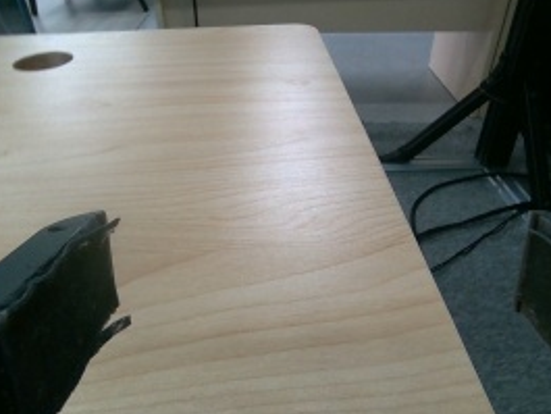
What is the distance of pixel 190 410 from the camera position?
0.138 m

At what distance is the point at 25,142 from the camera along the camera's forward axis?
0.908ft

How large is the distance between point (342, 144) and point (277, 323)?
0.447 ft

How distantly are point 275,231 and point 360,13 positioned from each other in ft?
5.025

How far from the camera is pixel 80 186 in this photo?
0.237 metres

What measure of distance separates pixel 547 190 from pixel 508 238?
0.544ft

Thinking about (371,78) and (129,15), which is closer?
(371,78)

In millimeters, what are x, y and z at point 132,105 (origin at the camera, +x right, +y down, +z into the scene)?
(-100, -72, 317)

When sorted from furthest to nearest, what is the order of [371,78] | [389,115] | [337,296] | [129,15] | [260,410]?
[129,15] > [371,78] > [389,115] > [337,296] > [260,410]

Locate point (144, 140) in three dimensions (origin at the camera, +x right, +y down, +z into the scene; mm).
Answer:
(-80, -41, 276)

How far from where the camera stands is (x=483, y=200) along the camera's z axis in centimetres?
128.3

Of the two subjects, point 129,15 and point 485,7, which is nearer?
point 485,7

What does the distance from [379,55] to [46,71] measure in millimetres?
2218

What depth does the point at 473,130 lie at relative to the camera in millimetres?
1612

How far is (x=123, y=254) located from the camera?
0.636 ft

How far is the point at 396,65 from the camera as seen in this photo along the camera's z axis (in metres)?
2.224

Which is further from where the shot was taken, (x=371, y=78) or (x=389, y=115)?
(x=371, y=78)

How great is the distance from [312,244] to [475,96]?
1.344 meters

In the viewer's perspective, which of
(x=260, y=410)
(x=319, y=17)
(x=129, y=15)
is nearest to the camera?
(x=260, y=410)

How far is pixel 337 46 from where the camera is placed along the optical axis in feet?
8.067

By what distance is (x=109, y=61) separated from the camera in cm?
39.1

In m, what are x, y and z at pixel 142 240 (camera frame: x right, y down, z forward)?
(-0.059, 0.015, 0.202)

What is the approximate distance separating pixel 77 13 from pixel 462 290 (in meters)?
3.145
